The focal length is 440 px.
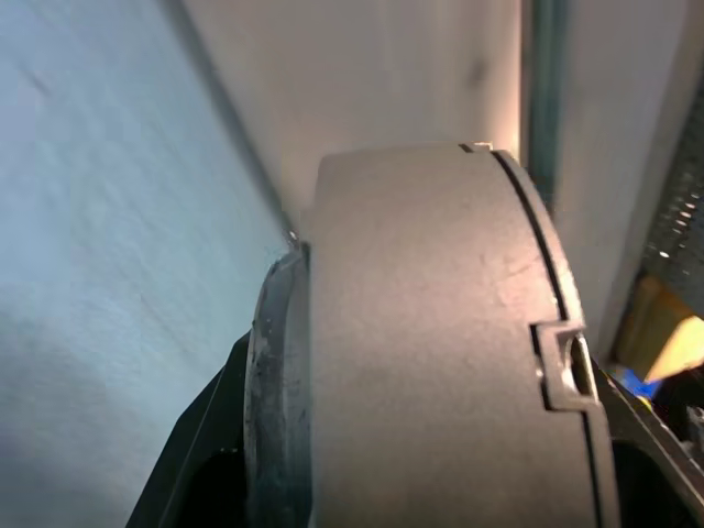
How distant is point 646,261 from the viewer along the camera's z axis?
2.716 ft

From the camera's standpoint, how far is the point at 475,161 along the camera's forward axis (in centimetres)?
7.2

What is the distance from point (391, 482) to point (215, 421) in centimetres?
2.9

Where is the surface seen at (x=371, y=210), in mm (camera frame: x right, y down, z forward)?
(3, -10, 69)

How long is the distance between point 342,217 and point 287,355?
0.076ft

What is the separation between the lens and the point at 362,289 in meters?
0.063

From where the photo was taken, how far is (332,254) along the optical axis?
6.5cm

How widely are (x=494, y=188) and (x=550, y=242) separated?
0.039ft

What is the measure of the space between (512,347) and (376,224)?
2.7 cm

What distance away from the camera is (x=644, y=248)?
82.1 cm

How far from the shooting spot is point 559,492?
0.183ft

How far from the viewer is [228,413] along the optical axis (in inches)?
2.71

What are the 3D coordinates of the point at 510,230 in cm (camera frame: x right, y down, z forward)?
(2.4, -0.7, 6.5)

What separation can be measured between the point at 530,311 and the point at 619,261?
923mm

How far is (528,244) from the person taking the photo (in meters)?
0.064

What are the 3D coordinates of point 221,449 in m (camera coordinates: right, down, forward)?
(-0.019, 0.026, 0.063)

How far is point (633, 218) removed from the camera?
0.783 metres
